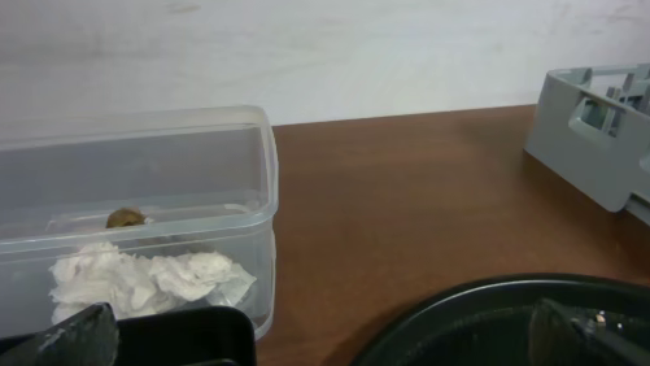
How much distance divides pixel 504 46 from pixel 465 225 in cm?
35.9

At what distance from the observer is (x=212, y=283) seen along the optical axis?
0.908ft

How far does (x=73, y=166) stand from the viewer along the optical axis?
40.6cm

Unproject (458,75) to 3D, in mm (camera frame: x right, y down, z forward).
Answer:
(206, -165, 644)

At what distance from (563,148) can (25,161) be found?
1.870 ft

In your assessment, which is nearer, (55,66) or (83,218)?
(83,218)

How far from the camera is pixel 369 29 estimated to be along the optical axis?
58.2cm

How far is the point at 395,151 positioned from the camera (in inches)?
21.78

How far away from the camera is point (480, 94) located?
666 mm

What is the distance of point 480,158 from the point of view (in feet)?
1.747

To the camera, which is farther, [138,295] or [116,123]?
[116,123]

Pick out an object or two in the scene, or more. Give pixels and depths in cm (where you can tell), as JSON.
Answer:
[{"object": "round tray", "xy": [496, 343], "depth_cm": 29.0}, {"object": "tub", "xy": [105, 221]}]

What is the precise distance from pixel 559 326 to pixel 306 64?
0.546 m

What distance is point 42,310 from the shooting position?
269 mm

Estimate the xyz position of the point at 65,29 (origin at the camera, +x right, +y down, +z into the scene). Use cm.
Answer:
(-31.7, -18.8, 50.7)

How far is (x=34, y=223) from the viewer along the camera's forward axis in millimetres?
416

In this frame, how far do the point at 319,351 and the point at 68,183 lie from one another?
301 mm

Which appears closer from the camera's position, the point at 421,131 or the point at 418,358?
the point at 418,358
